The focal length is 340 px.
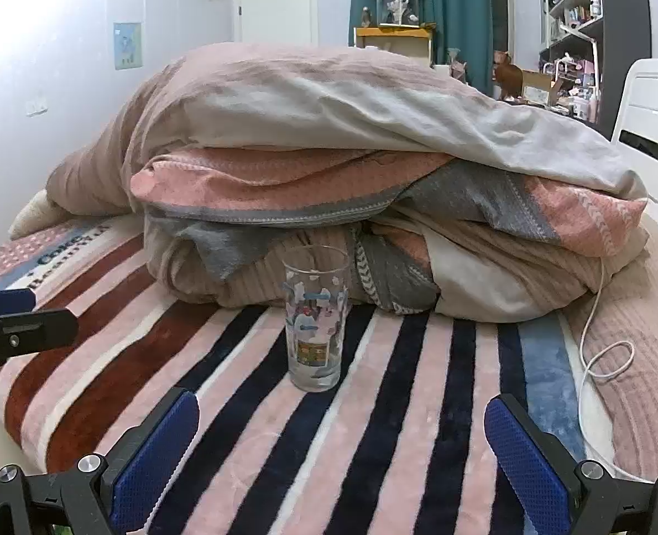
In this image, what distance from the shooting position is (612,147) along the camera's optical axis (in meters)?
0.349

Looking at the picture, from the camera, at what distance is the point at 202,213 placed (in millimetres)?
398

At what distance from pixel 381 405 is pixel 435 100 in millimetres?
348

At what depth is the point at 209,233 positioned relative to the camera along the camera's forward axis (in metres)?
0.400

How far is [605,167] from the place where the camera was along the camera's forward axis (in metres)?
0.335

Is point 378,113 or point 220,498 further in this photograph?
point 378,113

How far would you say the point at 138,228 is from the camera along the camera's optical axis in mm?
734

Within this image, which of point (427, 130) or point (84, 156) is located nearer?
point (427, 130)

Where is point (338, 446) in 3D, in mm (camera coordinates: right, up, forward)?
(8, -163, 280)

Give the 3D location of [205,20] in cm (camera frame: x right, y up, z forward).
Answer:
(-121.1, 245.7, 253.5)

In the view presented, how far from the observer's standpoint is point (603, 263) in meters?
0.348

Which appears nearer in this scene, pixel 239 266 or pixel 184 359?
pixel 184 359

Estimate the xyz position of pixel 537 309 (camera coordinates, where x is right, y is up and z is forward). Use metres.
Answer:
(0.273, -0.050, 0.384)

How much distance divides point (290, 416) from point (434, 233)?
281 mm

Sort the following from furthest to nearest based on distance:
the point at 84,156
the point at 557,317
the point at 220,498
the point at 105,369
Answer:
the point at 84,156, the point at 557,317, the point at 105,369, the point at 220,498

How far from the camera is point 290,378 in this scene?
0.358 m

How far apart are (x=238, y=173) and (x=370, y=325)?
10.63 inches

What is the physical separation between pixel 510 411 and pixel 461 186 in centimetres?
33.4

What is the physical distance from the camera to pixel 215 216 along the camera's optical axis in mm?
402

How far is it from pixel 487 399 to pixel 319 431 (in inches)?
7.14

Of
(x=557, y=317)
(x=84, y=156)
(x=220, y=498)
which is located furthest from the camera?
(x=84, y=156)

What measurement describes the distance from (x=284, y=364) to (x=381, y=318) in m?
0.147

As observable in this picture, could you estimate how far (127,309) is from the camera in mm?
461
